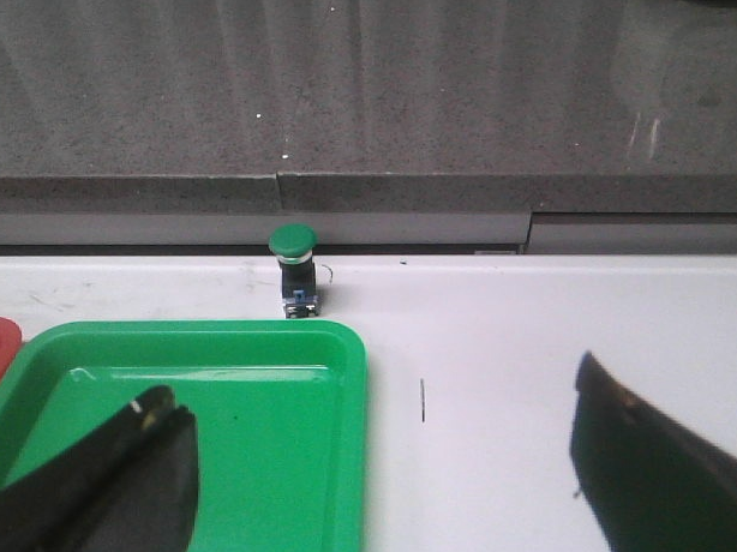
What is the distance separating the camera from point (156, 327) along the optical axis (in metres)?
0.460

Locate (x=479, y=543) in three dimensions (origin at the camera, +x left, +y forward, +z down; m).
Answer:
(-0.067, 0.365, 0.161)

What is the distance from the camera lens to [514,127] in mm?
556

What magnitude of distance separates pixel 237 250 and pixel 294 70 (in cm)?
23.2

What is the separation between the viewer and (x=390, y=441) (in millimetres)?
417

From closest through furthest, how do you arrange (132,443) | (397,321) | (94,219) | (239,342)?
(132,443) < (239,342) < (397,321) < (94,219)

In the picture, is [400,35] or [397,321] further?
[400,35]

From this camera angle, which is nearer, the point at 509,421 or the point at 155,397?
the point at 155,397

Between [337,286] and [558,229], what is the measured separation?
0.210m

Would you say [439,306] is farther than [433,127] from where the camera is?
No

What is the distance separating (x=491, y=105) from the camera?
59.3 cm

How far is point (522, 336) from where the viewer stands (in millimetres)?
485

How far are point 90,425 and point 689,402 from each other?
0.431 metres

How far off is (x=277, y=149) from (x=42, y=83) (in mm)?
319

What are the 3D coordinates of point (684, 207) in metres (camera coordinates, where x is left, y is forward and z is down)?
(-0.271, 0.510, -0.059)

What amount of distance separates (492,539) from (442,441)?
7.1cm

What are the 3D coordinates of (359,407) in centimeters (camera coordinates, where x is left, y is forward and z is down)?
(0.6, 40.7, 9.0)

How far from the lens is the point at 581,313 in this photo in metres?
0.502

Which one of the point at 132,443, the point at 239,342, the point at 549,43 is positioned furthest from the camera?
the point at 549,43

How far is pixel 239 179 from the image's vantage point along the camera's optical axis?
0.507 meters

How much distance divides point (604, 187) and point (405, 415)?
0.256m

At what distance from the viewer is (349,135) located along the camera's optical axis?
554mm

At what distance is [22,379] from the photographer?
1.401 ft
